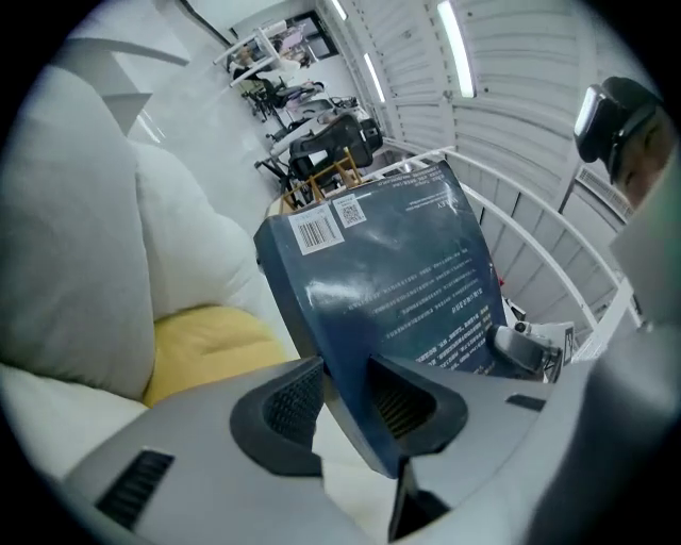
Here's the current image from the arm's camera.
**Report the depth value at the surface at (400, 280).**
about 11.3 cm

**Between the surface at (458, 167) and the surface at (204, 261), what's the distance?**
about 209.5 cm

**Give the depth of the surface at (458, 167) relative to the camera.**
about 127.8 cm

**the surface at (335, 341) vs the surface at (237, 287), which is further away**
the surface at (237, 287)

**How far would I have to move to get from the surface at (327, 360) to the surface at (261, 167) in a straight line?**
about 191.5 cm

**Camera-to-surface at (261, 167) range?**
about 137.1 cm

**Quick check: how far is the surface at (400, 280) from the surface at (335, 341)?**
about 6.2 cm

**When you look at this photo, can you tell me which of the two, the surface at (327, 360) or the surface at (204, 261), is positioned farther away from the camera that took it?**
the surface at (204, 261)

